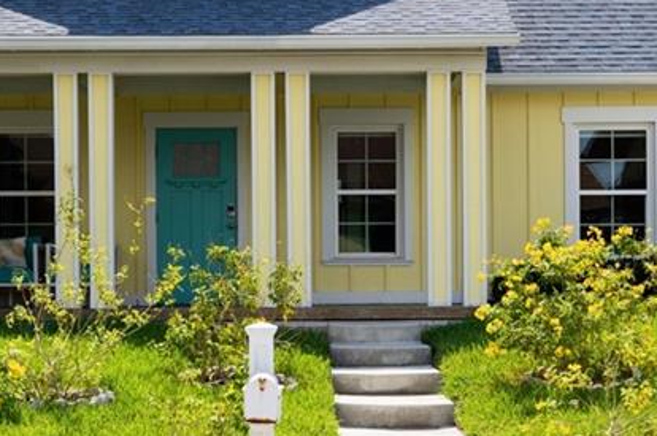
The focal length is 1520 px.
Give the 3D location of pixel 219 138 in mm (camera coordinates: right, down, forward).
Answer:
(-1284, -939, 17927)

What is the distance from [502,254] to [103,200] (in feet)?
16.4

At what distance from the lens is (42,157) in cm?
1787

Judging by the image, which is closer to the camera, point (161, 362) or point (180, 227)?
point (161, 362)

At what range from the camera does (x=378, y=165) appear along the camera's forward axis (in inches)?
703

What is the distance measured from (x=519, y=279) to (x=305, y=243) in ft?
10.9

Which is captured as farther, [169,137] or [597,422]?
[169,137]

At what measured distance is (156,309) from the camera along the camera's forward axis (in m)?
16.5

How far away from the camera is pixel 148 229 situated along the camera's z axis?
1776 cm

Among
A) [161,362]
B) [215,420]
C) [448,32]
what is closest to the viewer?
[215,420]

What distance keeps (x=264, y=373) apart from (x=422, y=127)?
936 centimetres

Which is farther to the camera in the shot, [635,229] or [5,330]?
[635,229]

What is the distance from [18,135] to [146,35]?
2946 millimetres

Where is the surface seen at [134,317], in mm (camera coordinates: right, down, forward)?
(-1604, 823, 12592)

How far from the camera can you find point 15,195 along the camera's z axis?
17.7 metres

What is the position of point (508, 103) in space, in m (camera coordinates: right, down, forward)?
(2.15, -1.37, 18.10)

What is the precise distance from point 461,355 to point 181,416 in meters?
3.83

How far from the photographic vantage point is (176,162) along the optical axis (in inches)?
705

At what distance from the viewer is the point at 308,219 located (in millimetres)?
15706

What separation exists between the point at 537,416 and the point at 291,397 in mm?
1998

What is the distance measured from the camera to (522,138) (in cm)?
1813

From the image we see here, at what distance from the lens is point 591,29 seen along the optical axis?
18461 millimetres

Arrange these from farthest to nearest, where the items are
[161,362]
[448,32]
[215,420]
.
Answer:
[448,32]
[161,362]
[215,420]
